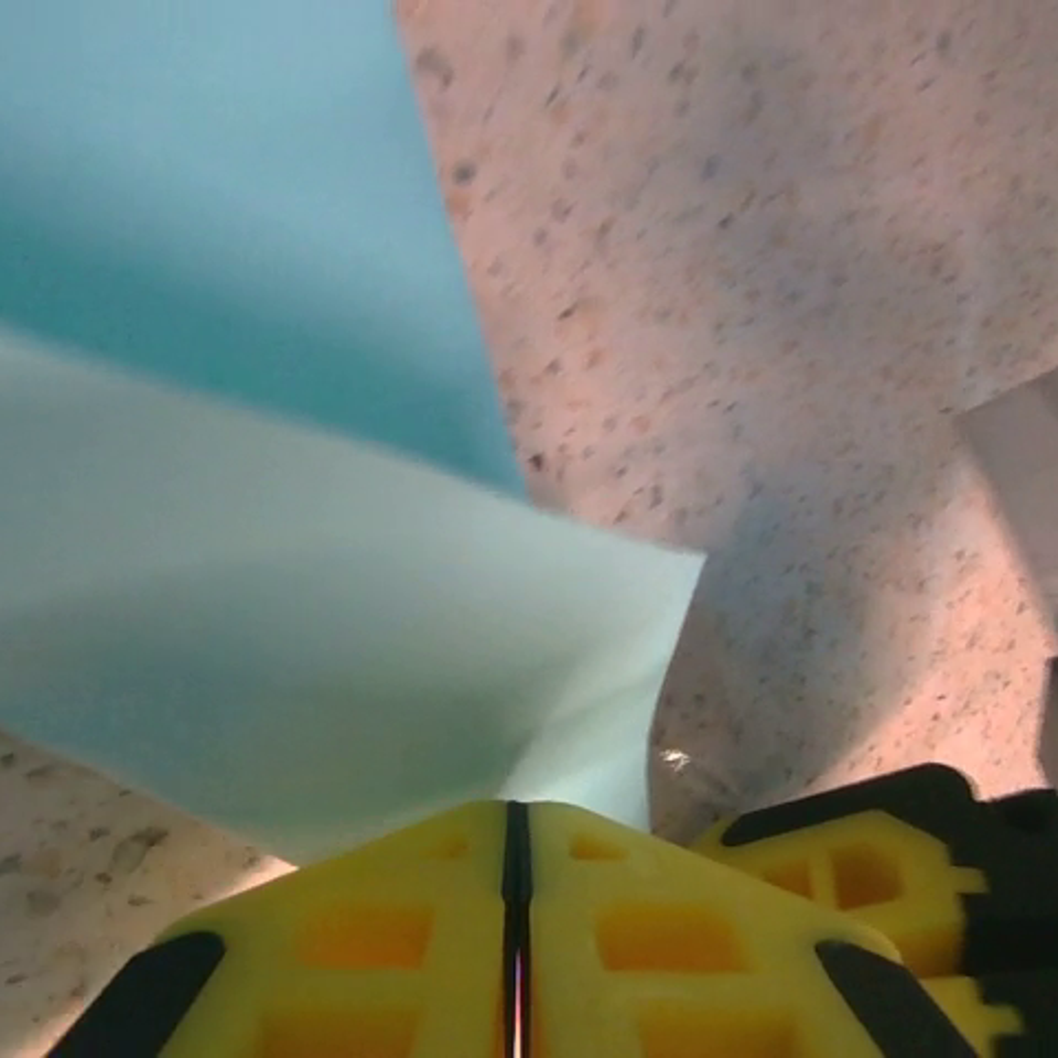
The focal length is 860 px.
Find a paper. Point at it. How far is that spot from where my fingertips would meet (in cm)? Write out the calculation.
Where the fingertips would meet: pixel (518, 843), depth ≈ 9.3 cm
Paper: pixel (318, 640), depth ≈ 9.1 cm
Forward = object depth − fingertip depth = 9.1 − 9.3 = -0.2 cm
Right of the fingertips ≈ -2.1 cm
Down from the fingertips ≈ -2.2 cm
Distance = √(forward² + right² + down²) = √((-0.2)² + (-2.1)² + (-2.2)²) = 3.0 cm
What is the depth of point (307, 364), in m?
0.09
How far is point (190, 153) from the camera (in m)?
0.08
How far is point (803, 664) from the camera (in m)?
0.16
